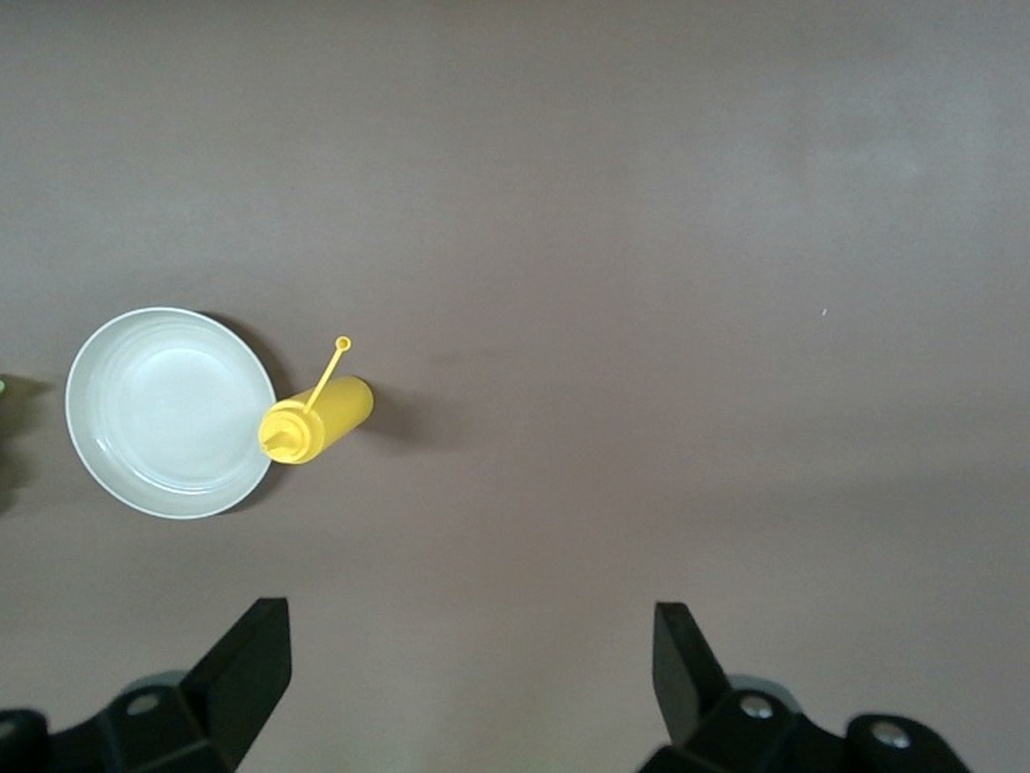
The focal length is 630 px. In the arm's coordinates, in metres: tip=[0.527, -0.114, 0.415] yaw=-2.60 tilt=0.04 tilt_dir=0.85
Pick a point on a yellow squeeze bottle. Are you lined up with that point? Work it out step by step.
Yellow squeeze bottle: pixel (306, 422)
Going straight down, the gripper lands at: (521, 396)
Offset right in the picture: about -0.146 m
Offset up in the picture: about 0.002 m
Picture right, in the arm's axes = (cos(yaw), sin(yaw)) = (cos(-2.60), sin(-2.60)) = (-0.857, -0.516)
Picture up, in the arm's axes = (-sin(yaw), cos(yaw)) = (0.516, -0.857)
Move = offset right * picture right + offset up * picture up = -0.146 * (-0.857, -0.516) + 0.002 * (0.516, -0.857) = (0.126, 0.074) m
Goal = tip + move = (0.527, -0.114) + (0.126, 0.074) = (0.653, -0.040) m
Length of the move = sqrt(0.126^2 + 0.074^2) = 0.146 m
Lined up (within 0.02 m)? 0.146 >= 0.02, so no
